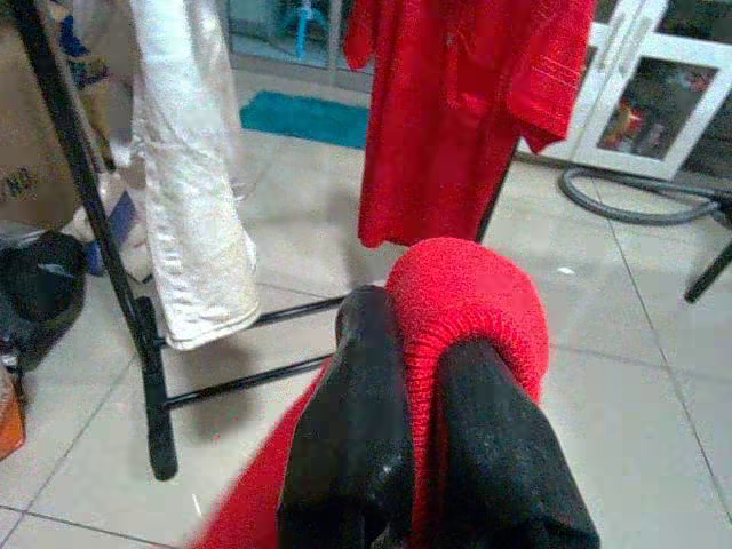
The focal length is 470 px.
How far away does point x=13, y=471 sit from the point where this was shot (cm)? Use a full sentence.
The camera sees point x=13, y=471 at a depth of 65.4 cm.

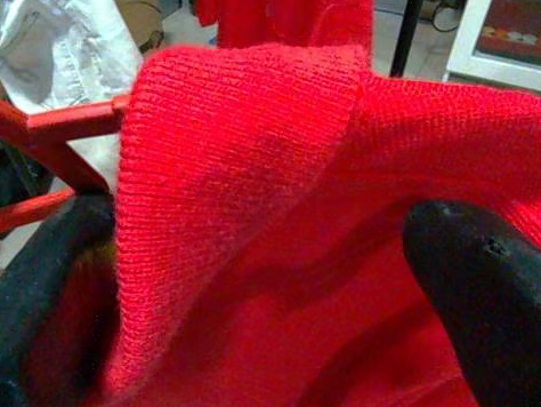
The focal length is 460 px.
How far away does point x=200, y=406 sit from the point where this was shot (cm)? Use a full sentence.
The camera sees point x=200, y=406 at a depth of 12.4 cm.

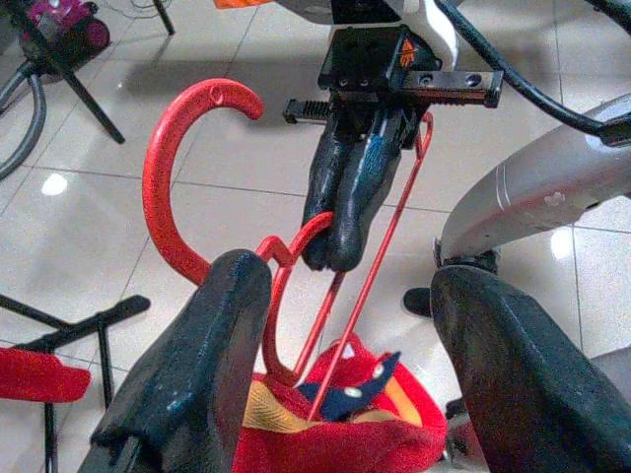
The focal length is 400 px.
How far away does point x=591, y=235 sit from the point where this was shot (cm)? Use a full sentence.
The camera sees point x=591, y=235 at a depth of 94.1 cm.

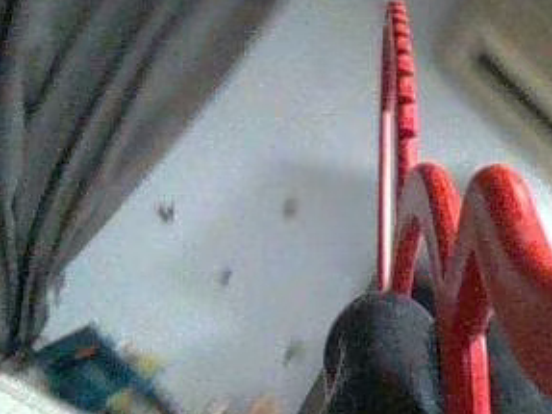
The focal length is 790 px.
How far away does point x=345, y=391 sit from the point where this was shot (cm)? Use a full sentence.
The camera sees point x=345, y=391 at a depth of 7.2 cm.

